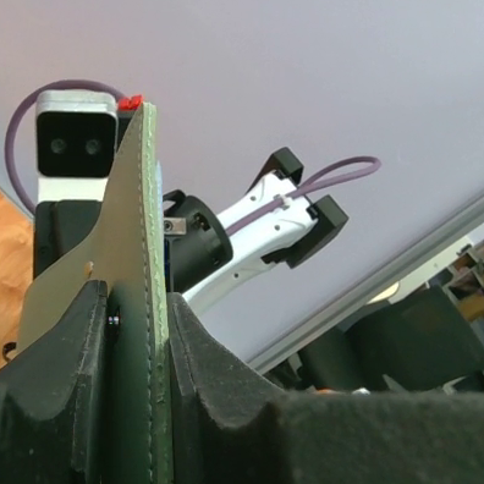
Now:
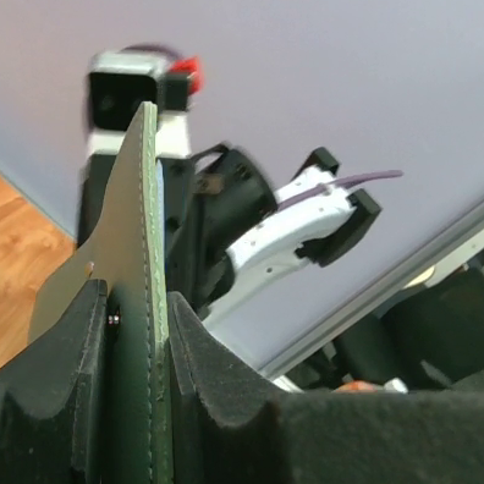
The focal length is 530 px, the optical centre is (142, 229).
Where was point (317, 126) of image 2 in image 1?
[297, 135]
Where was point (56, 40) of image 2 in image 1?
[42, 35]
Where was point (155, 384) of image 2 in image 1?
on the gripper
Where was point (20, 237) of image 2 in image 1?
out of view
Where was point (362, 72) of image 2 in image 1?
[343, 85]
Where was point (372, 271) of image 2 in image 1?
[344, 281]
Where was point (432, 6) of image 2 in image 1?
[413, 24]
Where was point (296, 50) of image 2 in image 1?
[280, 59]
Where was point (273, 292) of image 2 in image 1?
[246, 299]
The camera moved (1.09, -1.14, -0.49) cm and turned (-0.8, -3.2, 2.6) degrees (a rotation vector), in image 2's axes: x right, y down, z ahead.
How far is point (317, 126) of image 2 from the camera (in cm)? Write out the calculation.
In image 1: (297, 135)
Lens distortion: small
Without the rotation = (297, 135) rotated by (0.8, 3.2, -2.6) degrees = (325, 118)
Parallax in x = 325 - 317 = 8 px, too small to triangulate
Depth by eye: about 81.0 cm
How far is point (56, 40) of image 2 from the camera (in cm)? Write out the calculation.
In image 1: (42, 35)
Lens distortion: small
Without the rotation = (42, 35) rotated by (0.8, 3.2, -2.6) degrees = (63, 32)
Parallax in y = 32 - 40 = -8 px, too small to triangulate
Depth by eye: about 88.6 cm
